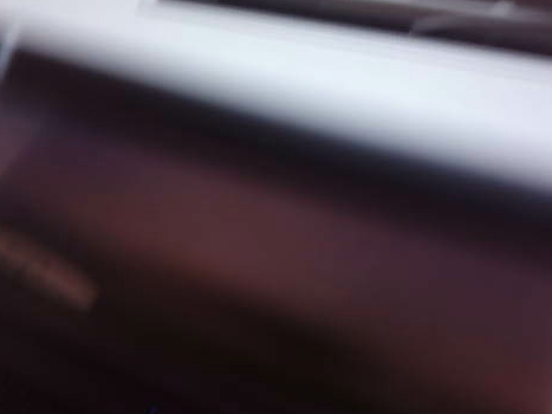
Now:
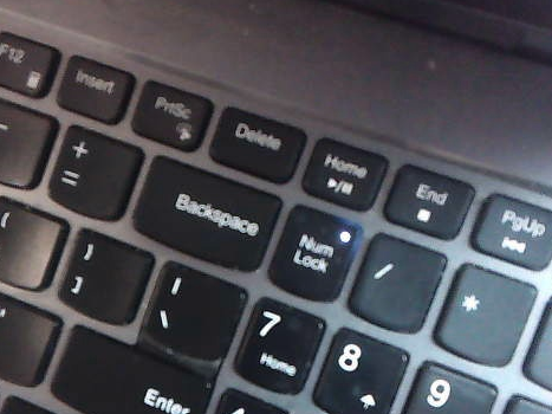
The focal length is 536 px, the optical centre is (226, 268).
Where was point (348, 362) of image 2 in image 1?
out of view
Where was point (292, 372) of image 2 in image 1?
out of view
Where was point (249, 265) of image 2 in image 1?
out of view
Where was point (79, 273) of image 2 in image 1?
out of view
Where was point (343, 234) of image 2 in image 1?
out of view
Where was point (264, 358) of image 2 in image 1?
out of view
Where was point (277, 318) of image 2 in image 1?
out of view
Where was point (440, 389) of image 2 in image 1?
out of view
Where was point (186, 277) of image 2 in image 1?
out of view
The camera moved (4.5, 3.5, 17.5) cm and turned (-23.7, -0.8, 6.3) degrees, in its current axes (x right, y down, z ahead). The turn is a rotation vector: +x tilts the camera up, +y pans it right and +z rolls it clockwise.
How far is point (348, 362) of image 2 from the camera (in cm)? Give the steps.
In image 1: out of view, so can't triangulate
Estimated depth ≈ 9.9 cm
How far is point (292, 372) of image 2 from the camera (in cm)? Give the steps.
In image 1: out of view, so can't triangulate
Estimated depth ≈ 10.1 cm
